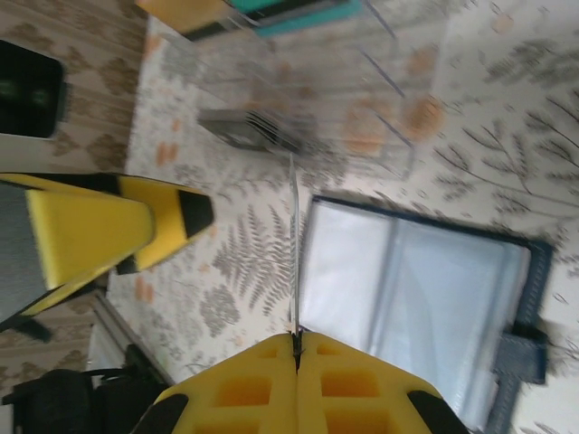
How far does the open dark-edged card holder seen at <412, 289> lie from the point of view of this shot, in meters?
Roughly 0.21 m.
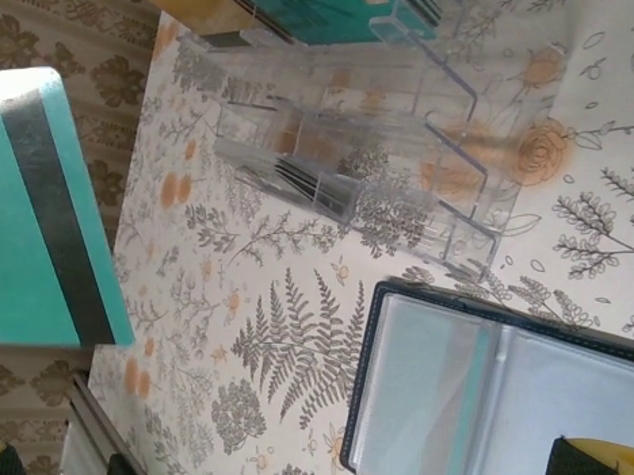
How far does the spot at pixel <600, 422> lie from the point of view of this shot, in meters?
Roughly 0.18 m.
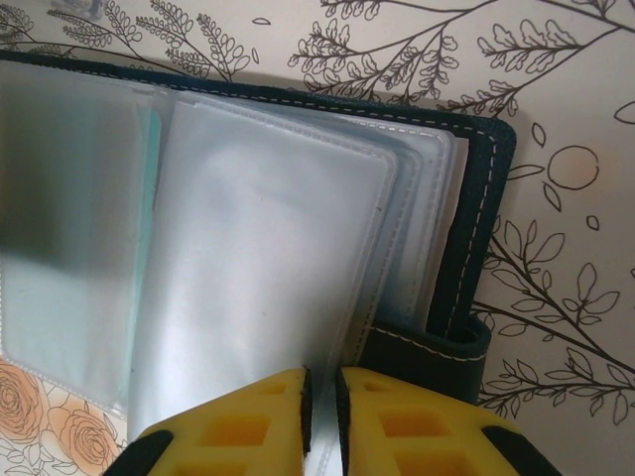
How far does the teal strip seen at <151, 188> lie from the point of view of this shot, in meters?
Roughly 0.10 m.
